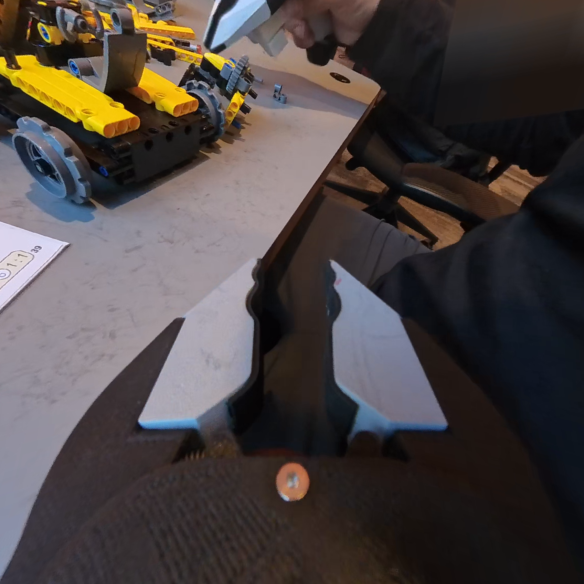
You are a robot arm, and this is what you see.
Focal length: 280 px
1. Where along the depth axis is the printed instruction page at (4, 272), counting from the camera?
Around 12.2 cm
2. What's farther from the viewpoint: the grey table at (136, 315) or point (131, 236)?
Point (131, 236)
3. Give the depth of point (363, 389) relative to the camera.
Around 7.1 cm
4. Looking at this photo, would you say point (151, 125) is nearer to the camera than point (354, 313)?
Nope
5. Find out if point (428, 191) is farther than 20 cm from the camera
Yep
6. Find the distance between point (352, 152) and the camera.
Around 92.3 cm
